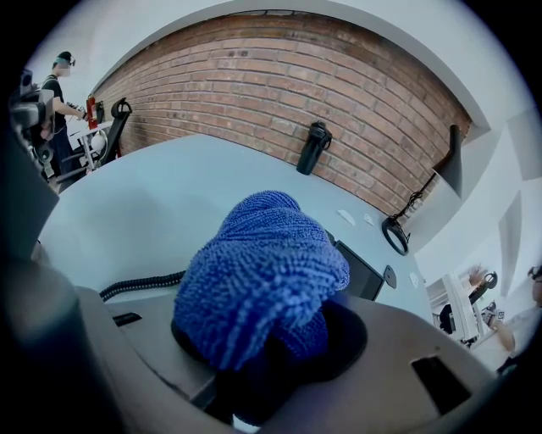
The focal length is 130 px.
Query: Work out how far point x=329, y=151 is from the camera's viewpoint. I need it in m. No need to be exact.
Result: approx. 0.48m
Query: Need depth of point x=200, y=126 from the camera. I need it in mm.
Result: approx. 590mm
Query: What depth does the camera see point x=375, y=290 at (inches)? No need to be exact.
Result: approx. 4in
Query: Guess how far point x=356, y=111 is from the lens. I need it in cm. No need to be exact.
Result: approx. 35cm
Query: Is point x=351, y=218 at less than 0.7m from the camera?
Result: yes
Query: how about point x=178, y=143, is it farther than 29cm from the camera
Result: yes
